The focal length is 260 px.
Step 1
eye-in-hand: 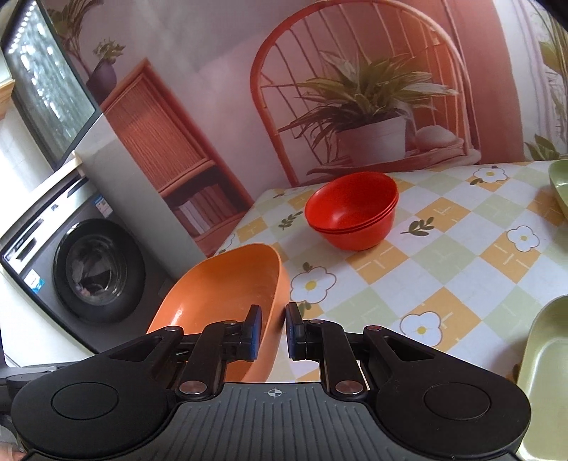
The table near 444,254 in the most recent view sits 10 inches from the camera.
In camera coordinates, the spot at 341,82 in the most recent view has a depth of 16 inches.
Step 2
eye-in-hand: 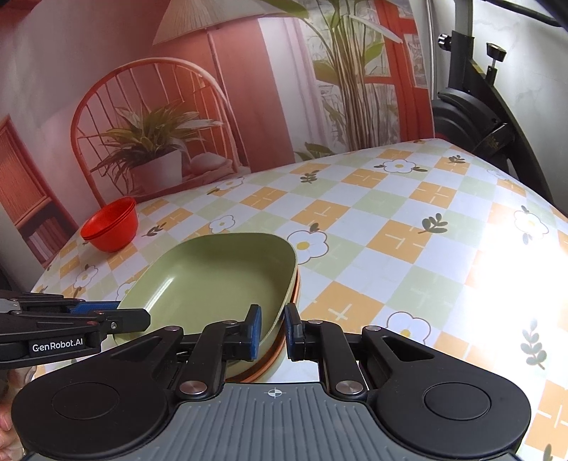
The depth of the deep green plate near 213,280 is 9 inches.
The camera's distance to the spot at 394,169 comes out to 15 inches.
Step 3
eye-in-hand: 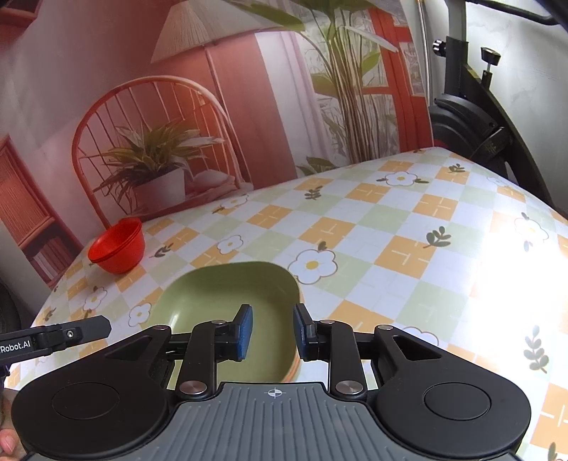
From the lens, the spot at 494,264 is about 8 inches away.
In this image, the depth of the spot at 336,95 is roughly 21 inches.
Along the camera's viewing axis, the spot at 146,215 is 26 inches out.
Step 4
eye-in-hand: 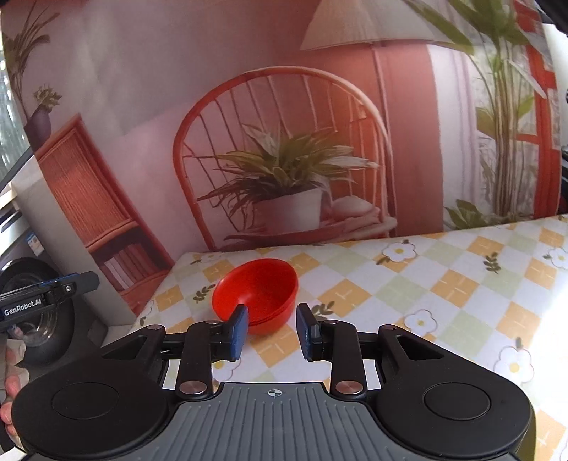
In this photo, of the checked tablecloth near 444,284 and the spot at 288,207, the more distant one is the spot at 288,207.
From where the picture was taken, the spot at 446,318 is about 11 inches away.
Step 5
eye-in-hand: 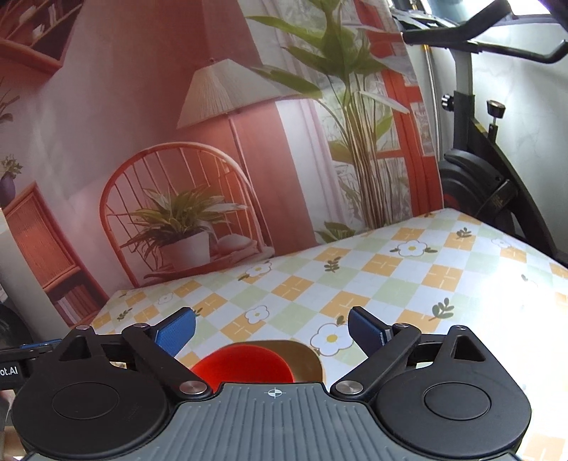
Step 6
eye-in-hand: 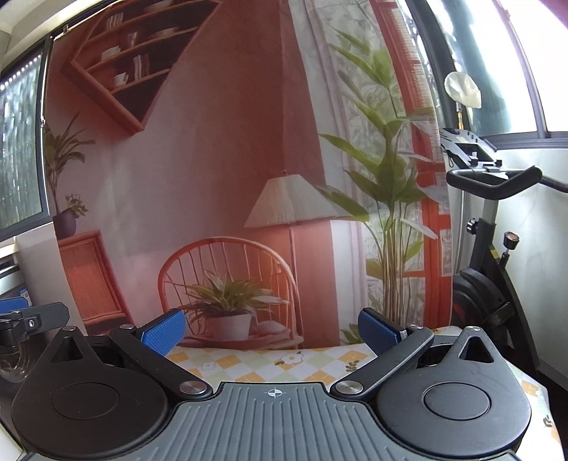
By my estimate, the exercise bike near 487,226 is 25 inches from the camera.
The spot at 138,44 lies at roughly 22 inches from the camera.
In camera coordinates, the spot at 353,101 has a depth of 25 inches.
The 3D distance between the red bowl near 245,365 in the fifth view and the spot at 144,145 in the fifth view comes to 21 inches.
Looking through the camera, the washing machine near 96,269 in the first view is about 47 inches away.
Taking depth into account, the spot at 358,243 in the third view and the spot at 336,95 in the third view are 17 inches apart.
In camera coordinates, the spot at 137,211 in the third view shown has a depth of 26 inches.
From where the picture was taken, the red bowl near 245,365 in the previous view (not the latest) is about 10 inches away.
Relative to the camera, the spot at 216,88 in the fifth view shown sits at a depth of 20 inches.
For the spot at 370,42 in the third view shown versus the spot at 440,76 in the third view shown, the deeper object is the spot at 440,76 in the third view shown.
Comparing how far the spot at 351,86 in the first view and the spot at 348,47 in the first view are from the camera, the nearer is the spot at 348,47 in the first view.
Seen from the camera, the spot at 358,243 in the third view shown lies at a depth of 12 inches.
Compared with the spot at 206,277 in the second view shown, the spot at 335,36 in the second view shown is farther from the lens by 8 inches.
